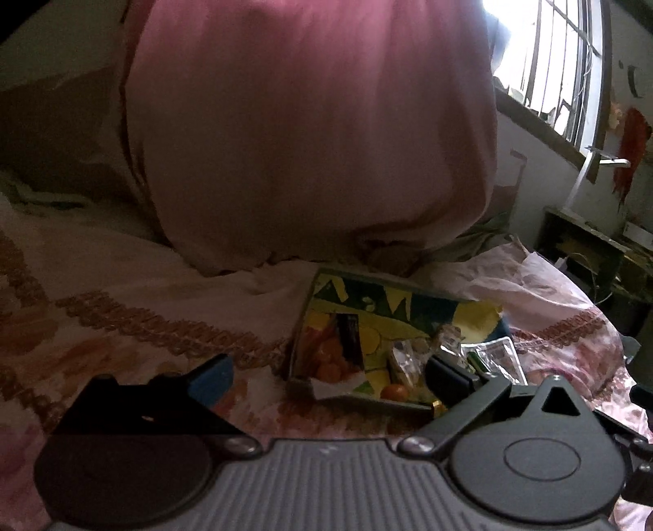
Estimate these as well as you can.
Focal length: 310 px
**Question:** Checking: how far is point (238, 257) from my camera right now? No need to be exact.
**Answer:** 58 centimetres

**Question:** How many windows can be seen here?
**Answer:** One

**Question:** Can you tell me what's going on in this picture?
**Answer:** A black gripper faces a colourful tray holding small packets and round orange items, set on a patterned pink bedspread in front of a large pink cloth-covered shape, with a barred window and a desk lamp off to the right.

**Question:** Estimate depth: the shallow tray at (363, 402). No need to be exact.
**Answer:** 33 centimetres

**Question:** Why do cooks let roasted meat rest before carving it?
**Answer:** So it keeps more of its juices

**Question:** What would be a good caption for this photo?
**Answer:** A gripper reaches toward a tray of small items on a pink floral bed.

